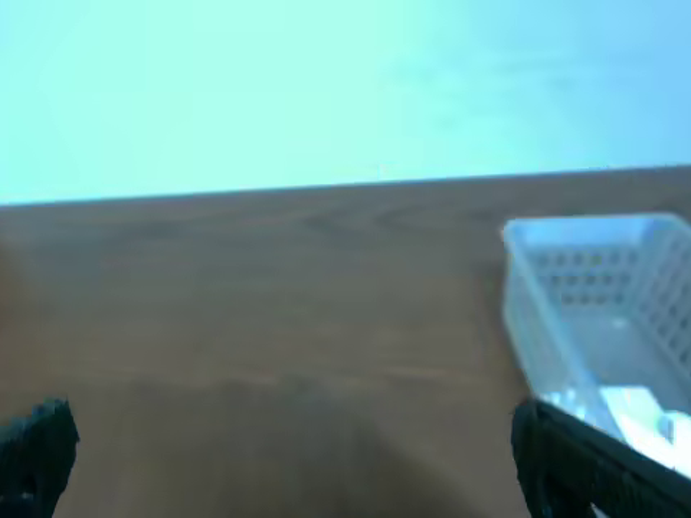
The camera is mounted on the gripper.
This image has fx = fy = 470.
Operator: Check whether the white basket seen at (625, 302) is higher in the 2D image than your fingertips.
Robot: yes
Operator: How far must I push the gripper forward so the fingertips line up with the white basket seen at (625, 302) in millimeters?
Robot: 256 millimetres
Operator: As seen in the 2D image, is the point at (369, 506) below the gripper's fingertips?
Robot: yes
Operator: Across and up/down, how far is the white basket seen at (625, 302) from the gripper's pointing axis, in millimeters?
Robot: right by 277 millimetres, down by 127 millimetres
